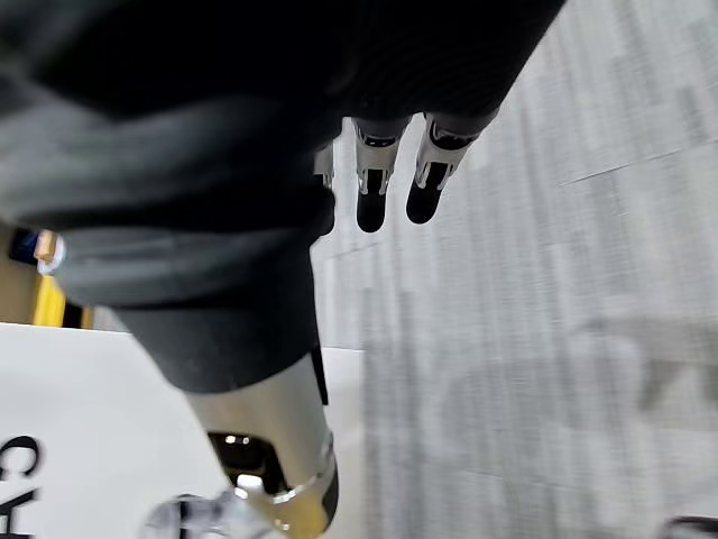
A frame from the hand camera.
* **direct distance pixel [641, 432]–pixel [605, 136] (mm):** 402
* **depth reading for pixel [675, 249] (mm):** 415
* **more distant: pixel [605, 136] or pixel [108, 469]:** pixel [605, 136]
* **pixel [603, 407] depth (mm):** 439
* **more distant of pixel [350, 272] / pixel [638, 55]:** pixel [350, 272]
